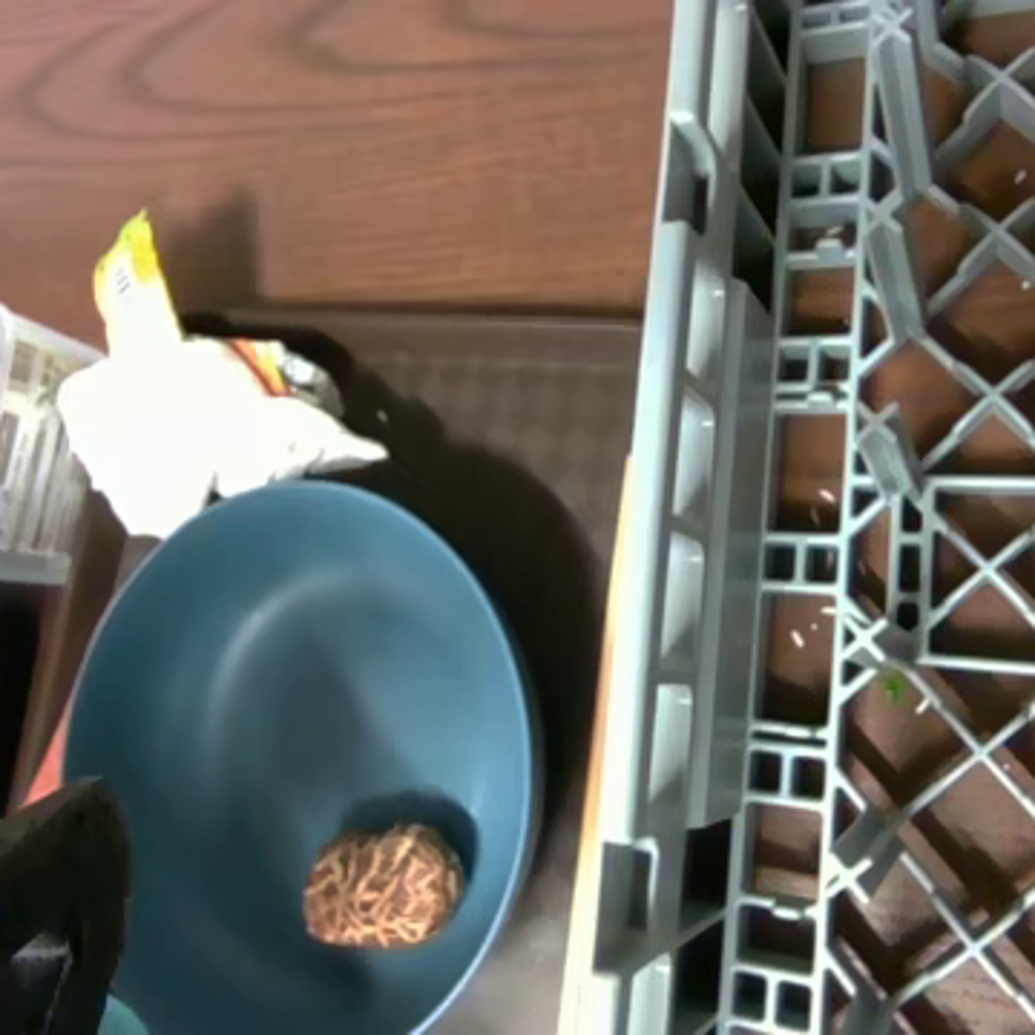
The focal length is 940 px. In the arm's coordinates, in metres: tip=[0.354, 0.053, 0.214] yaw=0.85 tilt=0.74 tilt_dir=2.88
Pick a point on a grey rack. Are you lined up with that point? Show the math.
Grey rack: pixel (792, 214)
Where the gripper would land if lowered vertically: (878, 766)
Gap right in the picture: about -0.018 m
Gap up in the picture: about 0.185 m
Picture right, in the arm's axes = (cos(yaw), sin(yaw)) = (cos(0.85), sin(0.85)) = (0.660, 0.751)
Picture up, in the arm's axes = (-sin(yaw), cos(yaw)) = (-0.751, 0.660)
Move = gap right * picture right + gap up * picture up = -0.018 * (0.660, 0.751) + 0.185 * (-0.751, 0.660) = (-0.151, 0.109) m
Target = tip + move = (0.354, 0.053) + (-0.151, 0.109) = (0.203, 0.162) m
Distance to move = sqrt((-0.151)^2 + 0.109^2) = 0.186 m
Lined up (within 0.02 m)? 0.186 >= 0.02, so no
